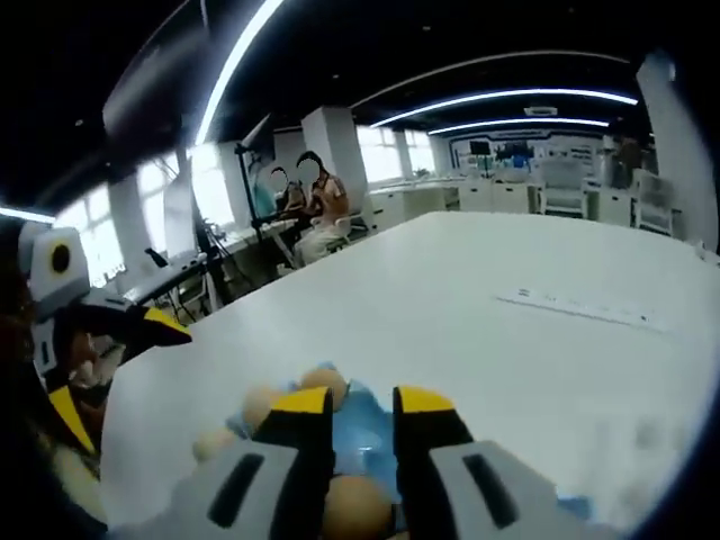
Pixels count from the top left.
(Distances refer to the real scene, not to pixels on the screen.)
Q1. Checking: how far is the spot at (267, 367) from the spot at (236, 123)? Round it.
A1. Estimated: 447 cm.

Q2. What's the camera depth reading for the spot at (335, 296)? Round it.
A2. It's 40 cm away.

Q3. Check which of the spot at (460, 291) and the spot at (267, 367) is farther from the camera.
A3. The more distant is the spot at (460, 291).

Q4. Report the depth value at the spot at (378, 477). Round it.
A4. It's roughly 10 cm from the lens.

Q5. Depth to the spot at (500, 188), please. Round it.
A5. 194 cm from the camera.

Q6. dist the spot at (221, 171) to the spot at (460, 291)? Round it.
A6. Straight line: 455 cm.

